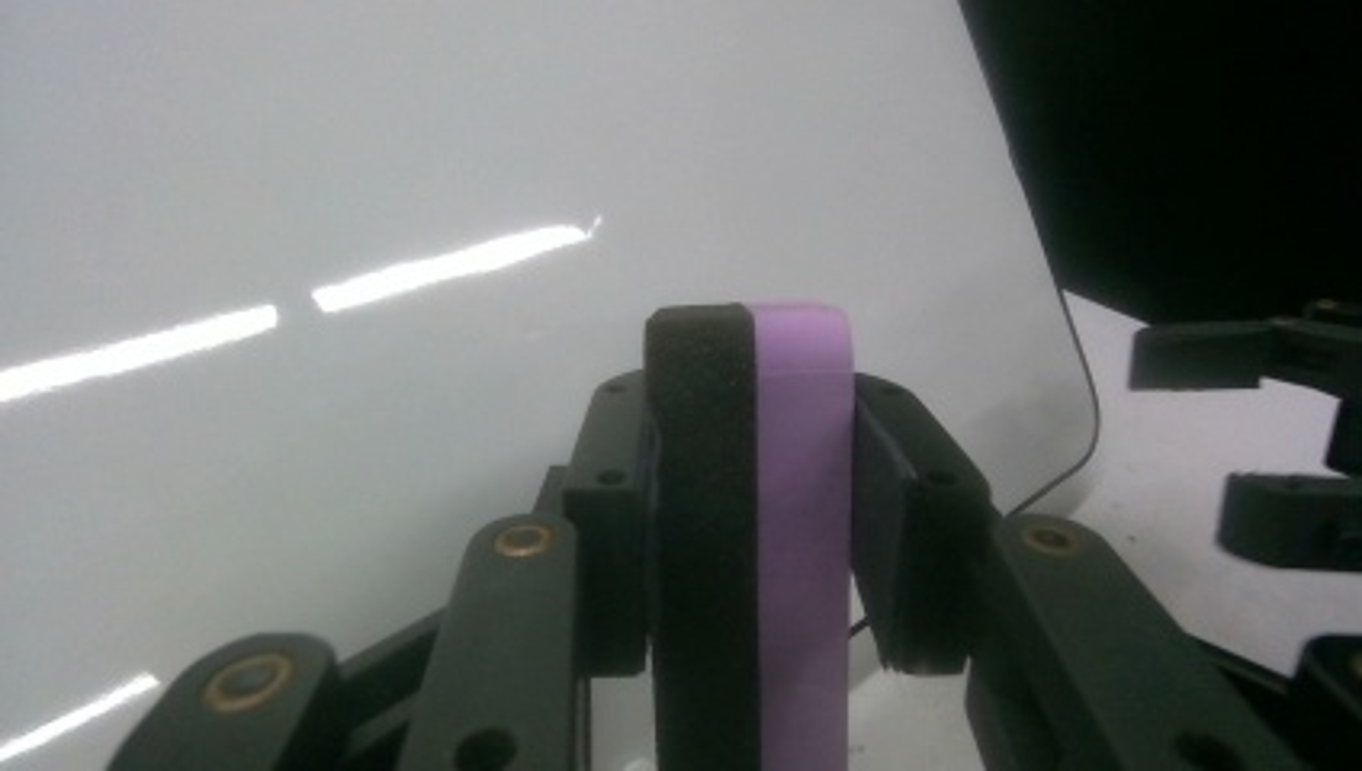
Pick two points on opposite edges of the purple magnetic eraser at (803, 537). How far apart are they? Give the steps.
Real size ≈ 1.3 cm
Edge pixels: (759, 539), (848, 536)
Size in pixels = √((848 - 759)² + (539 - 536)²) = 89 px
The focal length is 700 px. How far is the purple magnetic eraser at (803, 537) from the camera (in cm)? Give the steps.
Distance = focal length × real size / size in pixels = 700 × 1.3 / 89 = 10.2 cm
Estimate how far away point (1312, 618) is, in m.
0.28
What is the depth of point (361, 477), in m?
0.16
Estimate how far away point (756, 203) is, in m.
0.24
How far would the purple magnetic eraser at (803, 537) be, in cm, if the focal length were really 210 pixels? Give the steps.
Distance = focal length × real size / size in pixels = 210 × 1.3 / 89 = 3.1 cm
